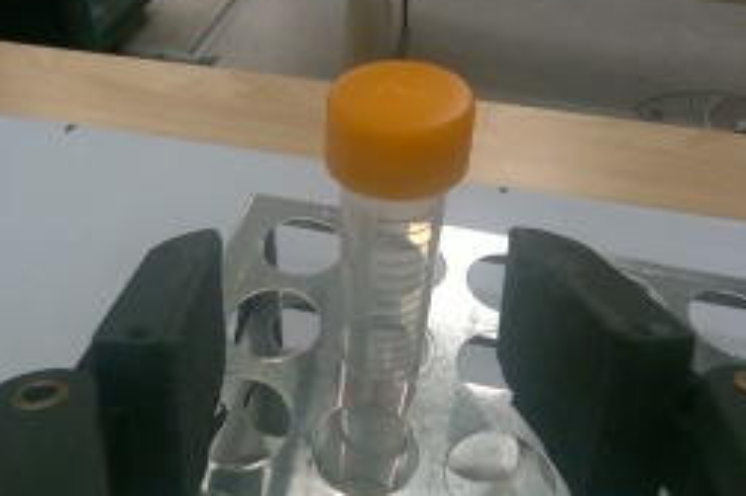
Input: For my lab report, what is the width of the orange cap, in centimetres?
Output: 1.9
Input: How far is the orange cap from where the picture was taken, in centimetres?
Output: 8.8
